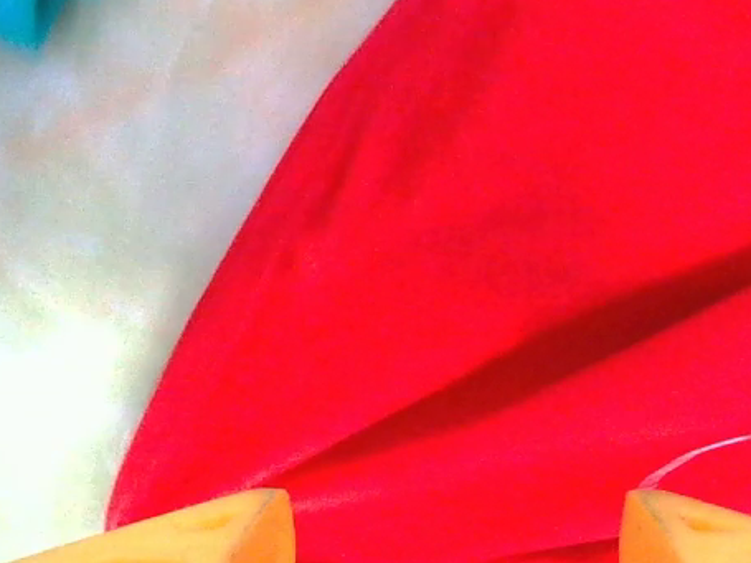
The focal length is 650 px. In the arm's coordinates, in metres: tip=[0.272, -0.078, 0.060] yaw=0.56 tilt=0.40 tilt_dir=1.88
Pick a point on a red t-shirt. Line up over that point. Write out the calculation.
Red t-shirt: at (613, 212)
Going straight down, the gripper lands at: (436, 395)
Error right in the picture ~ 0.037 m
Error up in the picture ~ 0.038 m
Picture right, in the arm's axes = (cos(yaw), sin(yaw)) = (cos(0.56), sin(0.56)) = (0.847, 0.531)
Picture up, in the arm's axes = (-sin(yaw), cos(yaw)) = (-0.531, 0.847)
Move = error right * picture right + error up * picture up = 0.037 * (0.847, 0.531) + 0.038 * (-0.531, 0.847) = (0.011, 0.052) m
Goal = tip + move = (0.272, -0.078) + (0.011, 0.052) = (0.283, -0.026) m
Distance to move = sqrt(0.011**2 + 0.052**2) = 0.053 m
Already lined up (within 0.02 m)? 0.053 >= 0.02, so no
